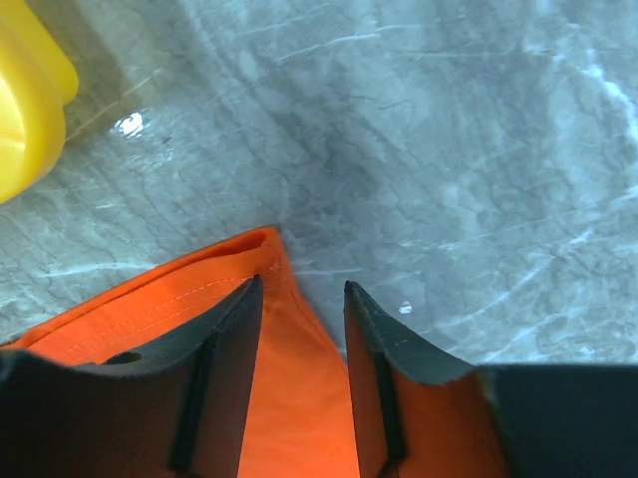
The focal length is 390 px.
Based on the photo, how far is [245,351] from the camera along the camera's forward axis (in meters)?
0.12

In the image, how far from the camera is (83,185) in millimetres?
142

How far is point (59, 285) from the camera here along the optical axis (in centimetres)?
15.9

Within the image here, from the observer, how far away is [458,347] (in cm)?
20.5

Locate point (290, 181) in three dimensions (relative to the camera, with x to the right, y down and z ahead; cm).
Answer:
(-1.0, -2.3, 15.1)

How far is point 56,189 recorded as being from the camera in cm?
14.1

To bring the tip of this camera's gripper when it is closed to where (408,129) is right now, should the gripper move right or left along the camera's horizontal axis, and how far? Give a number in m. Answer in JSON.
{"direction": "right", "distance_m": 0.040}

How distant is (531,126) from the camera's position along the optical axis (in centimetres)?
15.2

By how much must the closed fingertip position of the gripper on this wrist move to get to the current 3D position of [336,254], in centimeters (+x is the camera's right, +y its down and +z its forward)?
(1.4, -1.2, 2.0)

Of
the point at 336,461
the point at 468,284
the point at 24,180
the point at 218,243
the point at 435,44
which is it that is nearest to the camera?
the point at 24,180

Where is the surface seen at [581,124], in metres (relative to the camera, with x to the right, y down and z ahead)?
(0.106, -0.047, 0.154)

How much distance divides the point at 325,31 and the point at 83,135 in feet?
0.30

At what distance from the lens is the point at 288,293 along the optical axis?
17.3cm

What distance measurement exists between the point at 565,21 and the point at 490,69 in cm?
2.9

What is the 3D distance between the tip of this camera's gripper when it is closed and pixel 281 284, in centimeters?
2.2

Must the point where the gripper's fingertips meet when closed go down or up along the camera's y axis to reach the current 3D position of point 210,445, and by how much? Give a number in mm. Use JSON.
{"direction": "down", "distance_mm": 25}

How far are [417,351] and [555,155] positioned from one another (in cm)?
12.4

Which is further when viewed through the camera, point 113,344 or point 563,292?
point 563,292

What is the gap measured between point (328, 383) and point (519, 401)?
17.8 centimetres

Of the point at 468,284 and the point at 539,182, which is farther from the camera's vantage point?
the point at 468,284

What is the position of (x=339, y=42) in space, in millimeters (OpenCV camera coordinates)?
(7, -67, 130)

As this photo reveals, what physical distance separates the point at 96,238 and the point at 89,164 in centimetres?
3.0

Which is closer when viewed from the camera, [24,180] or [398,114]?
[24,180]

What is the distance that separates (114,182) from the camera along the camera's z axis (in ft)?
0.47

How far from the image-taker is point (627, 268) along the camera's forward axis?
194 mm

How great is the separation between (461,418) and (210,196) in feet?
0.43

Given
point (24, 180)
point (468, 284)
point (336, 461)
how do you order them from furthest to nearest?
point (336, 461) > point (468, 284) > point (24, 180)
